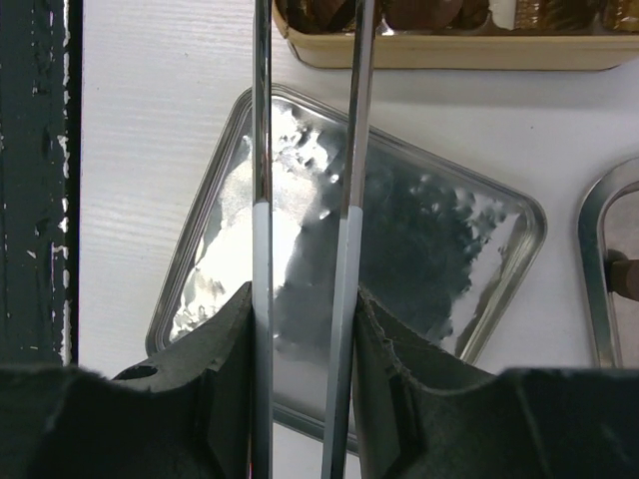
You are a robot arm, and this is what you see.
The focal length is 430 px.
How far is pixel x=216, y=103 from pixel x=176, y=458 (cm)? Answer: 21.3 cm
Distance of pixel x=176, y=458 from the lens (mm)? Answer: 60 mm
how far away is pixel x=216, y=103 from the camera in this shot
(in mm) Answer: 240 mm
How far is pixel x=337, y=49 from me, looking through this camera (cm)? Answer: 19.9 cm
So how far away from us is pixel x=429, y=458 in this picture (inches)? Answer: 2.4 in
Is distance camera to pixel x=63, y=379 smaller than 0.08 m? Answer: yes
